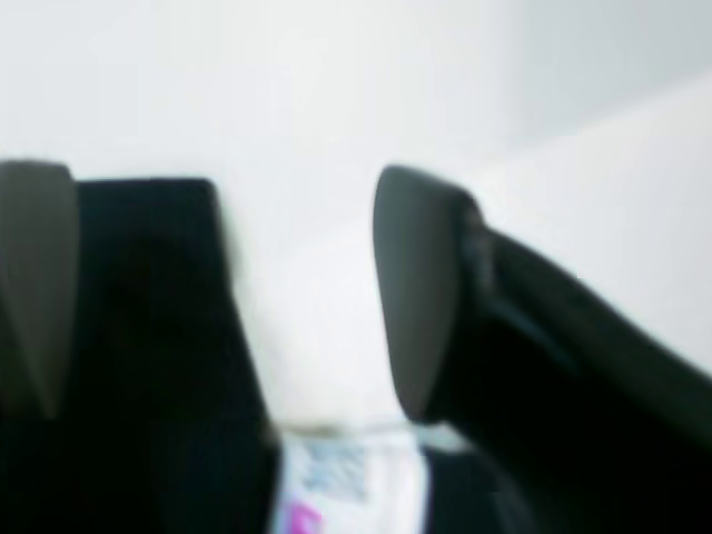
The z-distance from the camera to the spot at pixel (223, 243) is 14 cm.
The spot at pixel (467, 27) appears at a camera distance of 17 cm.
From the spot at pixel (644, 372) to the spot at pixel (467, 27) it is 13 cm.
